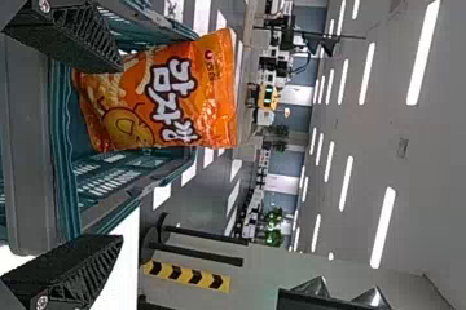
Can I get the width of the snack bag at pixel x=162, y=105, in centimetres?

13.8 centimeters.

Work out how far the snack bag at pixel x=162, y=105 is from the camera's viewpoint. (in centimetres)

38.1 centimeters.

